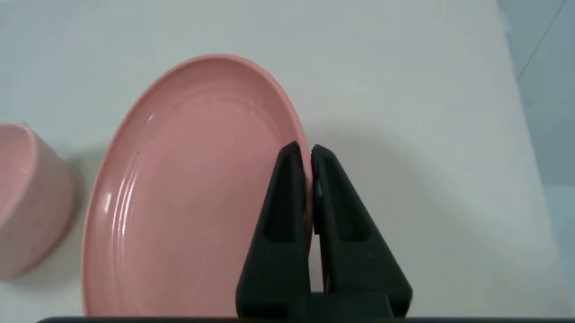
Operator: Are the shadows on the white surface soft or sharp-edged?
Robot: Soft
Operator: Of point (285, 220) and the pink plate at (193, 192), which has the smaller depth?
Robot: point (285, 220)
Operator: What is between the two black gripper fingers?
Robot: The rim of a pink plate is between the gripper fingers.
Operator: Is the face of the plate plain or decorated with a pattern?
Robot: Plain, with no pattern
